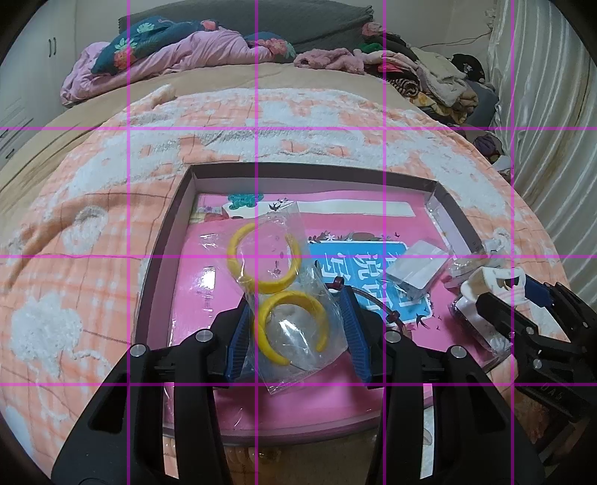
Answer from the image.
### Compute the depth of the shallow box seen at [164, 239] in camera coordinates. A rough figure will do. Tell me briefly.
Depth: 15cm.

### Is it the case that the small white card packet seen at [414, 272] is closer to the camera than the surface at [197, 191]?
Yep.

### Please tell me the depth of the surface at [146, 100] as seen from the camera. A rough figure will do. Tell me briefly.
The camera is 43cm from the surface at [146, 100].

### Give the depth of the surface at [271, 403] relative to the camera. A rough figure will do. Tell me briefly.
Around 12cm.

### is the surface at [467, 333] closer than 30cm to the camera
Yep.

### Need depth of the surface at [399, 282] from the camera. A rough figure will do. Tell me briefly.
The camera is 18cm from the surface at [399, 282].

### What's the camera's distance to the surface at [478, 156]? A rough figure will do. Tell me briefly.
Maybe 48cm.

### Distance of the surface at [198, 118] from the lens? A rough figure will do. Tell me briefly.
Close to 38cm.

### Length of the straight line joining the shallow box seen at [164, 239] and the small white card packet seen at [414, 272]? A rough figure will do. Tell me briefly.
About 21cm apart.

